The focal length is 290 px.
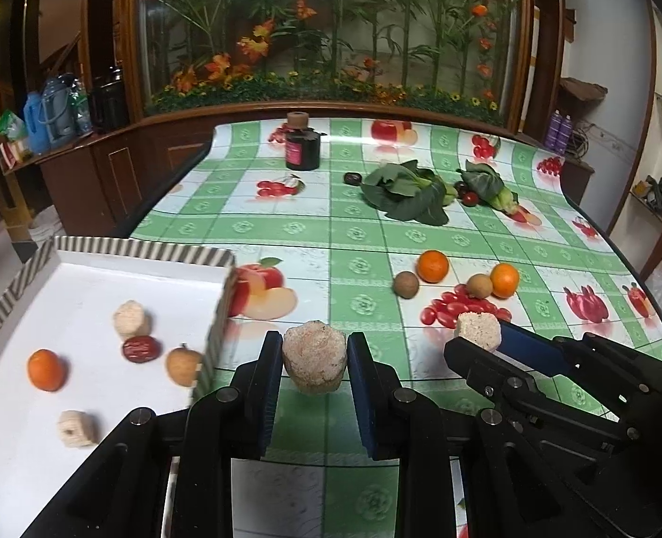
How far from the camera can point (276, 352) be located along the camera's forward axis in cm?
10.3

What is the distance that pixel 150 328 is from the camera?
190 mm

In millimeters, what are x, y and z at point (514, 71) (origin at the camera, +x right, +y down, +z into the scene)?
(913, -962, 957)

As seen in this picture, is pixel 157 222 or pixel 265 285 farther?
pixel 157 222

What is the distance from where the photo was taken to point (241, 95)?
1.017 metres

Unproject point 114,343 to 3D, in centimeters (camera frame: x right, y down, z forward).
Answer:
(-16.6, 5.7, 17.2)

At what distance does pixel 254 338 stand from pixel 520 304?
0.824 feet

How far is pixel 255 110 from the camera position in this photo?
1011 millimetres

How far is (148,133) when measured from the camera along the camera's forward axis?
1001 mm

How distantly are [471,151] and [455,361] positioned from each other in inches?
20.18

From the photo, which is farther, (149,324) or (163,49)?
(163,49)

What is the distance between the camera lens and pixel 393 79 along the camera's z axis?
1.055 m

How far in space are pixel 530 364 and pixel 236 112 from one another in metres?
1.219

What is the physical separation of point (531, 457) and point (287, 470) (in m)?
0.133

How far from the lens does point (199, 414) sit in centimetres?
6.5

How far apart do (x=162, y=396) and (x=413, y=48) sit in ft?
4.666

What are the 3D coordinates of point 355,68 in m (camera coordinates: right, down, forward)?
(0.117, -0.857, 1.025)

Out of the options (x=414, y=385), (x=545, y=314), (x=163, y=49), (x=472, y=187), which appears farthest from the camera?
(x=163, y=49)

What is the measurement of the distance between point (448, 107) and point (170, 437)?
1447 mm

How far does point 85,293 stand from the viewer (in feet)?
0.650

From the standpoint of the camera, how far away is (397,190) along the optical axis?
0.347m

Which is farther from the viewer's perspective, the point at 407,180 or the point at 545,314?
the point at 407,180

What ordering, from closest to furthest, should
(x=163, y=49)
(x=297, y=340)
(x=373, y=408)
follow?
(x=373, y=408) < (x=297, y=340) < (x=163, y=49)
